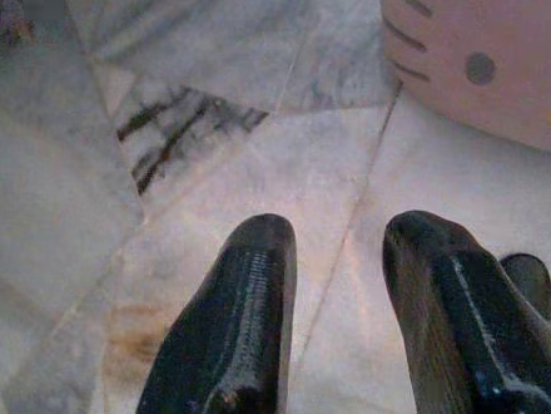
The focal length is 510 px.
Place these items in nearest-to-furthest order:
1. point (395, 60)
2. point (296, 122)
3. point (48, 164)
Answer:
point (395, 60) < point (296, 122) < point (48, 164)

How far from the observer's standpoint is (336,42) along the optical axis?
2.221 feet

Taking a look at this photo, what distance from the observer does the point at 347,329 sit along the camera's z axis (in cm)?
63.9

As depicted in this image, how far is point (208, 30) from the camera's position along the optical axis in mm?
719

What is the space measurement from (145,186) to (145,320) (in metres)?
0.183

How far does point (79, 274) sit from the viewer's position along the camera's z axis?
73.0 cm

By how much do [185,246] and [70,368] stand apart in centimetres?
23.4

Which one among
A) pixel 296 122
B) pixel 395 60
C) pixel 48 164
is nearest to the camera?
pixel 395 60

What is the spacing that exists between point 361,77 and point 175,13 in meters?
0.285

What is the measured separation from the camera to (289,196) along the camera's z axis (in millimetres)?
671

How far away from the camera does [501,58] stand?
469 mm

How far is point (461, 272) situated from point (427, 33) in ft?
1.613

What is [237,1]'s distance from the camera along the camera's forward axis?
714 mm

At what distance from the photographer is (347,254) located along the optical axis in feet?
2.128

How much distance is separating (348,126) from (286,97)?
0.094 m

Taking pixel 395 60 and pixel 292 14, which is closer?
pixel 395 60

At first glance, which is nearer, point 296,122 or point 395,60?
point 395,60

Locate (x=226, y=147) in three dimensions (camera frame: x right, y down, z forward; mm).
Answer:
(-66, -81, 696)

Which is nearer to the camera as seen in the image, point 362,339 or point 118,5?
point 362,339

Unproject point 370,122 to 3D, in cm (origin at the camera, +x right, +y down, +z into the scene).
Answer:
(12.4, -11.1, 65.7)

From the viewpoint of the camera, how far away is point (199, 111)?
710 mm

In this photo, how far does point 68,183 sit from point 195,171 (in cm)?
19.7

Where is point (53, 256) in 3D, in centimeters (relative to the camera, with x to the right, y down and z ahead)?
(-31.5, 7.0, 74.4)
